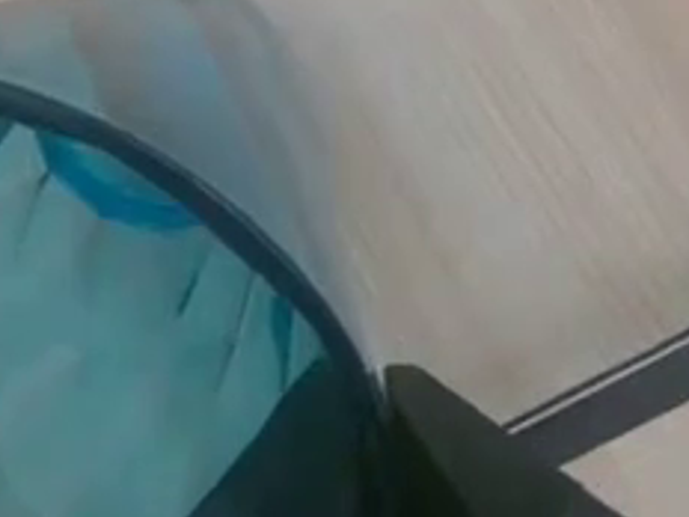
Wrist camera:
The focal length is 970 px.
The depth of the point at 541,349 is 239 millimetres.
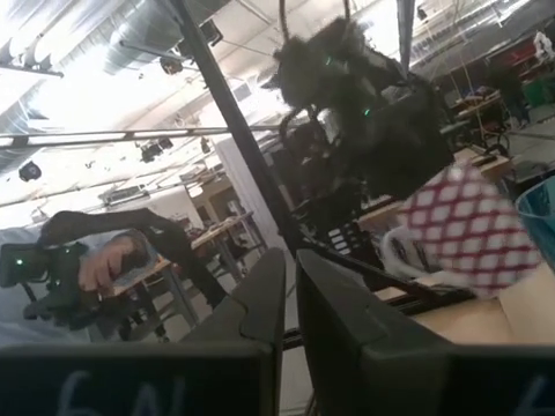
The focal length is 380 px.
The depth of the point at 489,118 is 4780 millimetres.
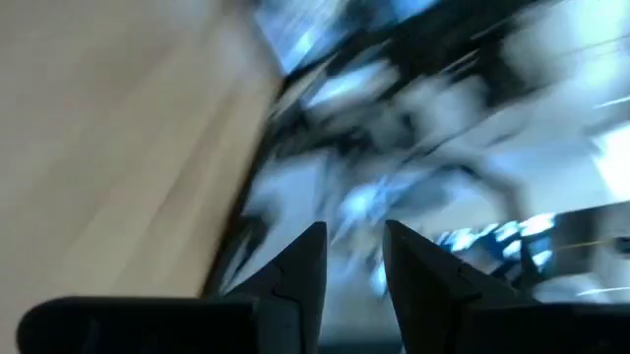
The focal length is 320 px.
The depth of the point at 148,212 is 325 millimetres.
